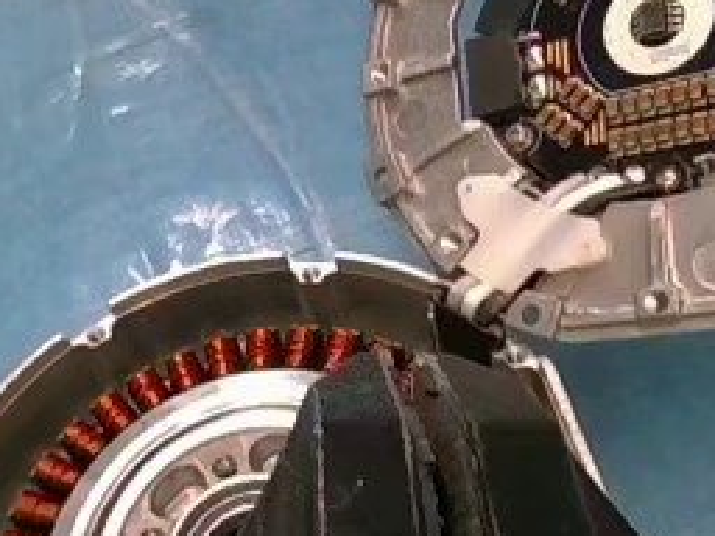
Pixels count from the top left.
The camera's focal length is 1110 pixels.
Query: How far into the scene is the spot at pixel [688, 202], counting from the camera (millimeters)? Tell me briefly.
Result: Depth: 147 millimetres.
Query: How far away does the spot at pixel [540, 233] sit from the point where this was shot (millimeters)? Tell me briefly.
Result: 154 millimetres from the camera.
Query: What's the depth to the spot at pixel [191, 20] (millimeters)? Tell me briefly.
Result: Close to 257 millimetres.
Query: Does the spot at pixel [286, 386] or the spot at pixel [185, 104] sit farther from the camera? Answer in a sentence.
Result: The farther one is the spot at pixel [185, 104].
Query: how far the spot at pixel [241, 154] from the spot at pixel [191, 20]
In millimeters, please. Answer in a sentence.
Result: I get 47 millimetres.
